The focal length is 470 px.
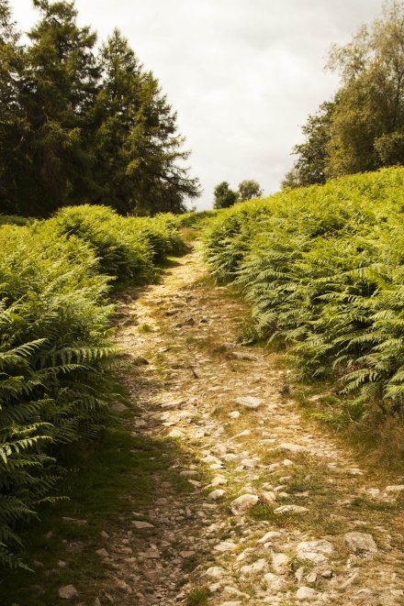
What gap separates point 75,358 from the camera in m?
6.05

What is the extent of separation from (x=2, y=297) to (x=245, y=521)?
411 cm

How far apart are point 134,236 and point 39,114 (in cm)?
2959

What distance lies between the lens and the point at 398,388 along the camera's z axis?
5.69 metres

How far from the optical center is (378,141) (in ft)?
120

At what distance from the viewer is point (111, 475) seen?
5.69m

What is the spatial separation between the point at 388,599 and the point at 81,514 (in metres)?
2.96

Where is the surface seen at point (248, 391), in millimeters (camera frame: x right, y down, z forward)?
(794, 1510, 8047)

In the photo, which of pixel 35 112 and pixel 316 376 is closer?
pixel 316 376

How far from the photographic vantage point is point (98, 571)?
13.5 ft

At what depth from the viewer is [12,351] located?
4710 mm

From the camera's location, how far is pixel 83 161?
4236 cm

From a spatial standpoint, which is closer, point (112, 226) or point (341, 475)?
point (341, 475)

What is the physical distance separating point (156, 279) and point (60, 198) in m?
28.9

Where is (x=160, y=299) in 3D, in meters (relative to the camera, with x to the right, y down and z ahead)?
(-1.32, -0.12, 14.74)

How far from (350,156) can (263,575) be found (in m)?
40.6

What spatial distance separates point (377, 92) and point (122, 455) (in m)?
41.6

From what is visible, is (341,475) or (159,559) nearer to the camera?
(159,559)

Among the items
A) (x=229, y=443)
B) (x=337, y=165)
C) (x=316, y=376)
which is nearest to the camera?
(x=229, y=443)

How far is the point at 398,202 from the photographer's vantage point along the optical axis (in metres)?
10.2

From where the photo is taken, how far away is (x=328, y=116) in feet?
199

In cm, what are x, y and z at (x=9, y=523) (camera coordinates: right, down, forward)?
(-179, 205, 437)

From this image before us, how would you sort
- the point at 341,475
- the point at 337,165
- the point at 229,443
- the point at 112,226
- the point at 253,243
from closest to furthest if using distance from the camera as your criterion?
the point at 341,475
the point at 229,443
the point at 253,243
the point at 112,226
the point at 337,165
